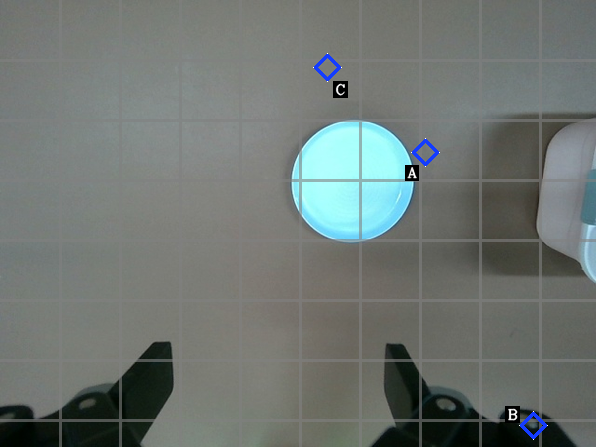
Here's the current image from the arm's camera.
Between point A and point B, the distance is 0.515 meters.
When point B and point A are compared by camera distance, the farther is point A.
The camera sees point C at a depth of 0.536 meters.
